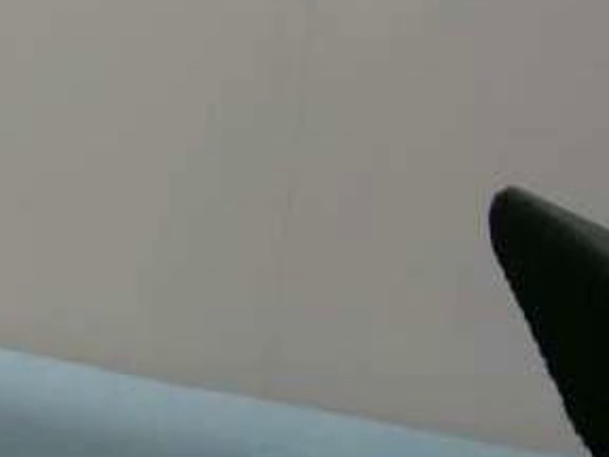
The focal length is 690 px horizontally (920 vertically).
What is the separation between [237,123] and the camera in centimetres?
45.9

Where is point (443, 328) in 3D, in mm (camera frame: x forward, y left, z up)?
(534, -97, -55)

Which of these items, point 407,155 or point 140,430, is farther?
point 407,155

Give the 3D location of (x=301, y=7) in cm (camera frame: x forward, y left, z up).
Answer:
(46.3, 0.4, 11.0)

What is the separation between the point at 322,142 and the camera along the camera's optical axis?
471mm

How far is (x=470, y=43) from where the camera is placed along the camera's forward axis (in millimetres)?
487

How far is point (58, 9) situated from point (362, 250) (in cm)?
23.9

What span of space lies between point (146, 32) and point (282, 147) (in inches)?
4.21

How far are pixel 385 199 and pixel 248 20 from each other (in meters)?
0.130

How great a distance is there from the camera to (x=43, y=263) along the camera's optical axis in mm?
447

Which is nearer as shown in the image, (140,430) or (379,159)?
(140,430)

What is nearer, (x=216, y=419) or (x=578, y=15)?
(x=216, y=419)

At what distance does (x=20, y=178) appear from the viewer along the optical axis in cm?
43.7

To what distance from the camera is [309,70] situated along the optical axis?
466 millimetres

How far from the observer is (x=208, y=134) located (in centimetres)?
45.5

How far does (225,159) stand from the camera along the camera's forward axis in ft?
1.503

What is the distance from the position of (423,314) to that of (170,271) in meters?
0.187

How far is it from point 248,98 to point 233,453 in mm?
187

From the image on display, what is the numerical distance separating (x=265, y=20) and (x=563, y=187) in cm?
22.8

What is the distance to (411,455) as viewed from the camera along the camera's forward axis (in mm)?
370

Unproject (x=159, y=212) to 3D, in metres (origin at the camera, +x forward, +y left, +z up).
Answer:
(0.451, 0.098, 0.008)
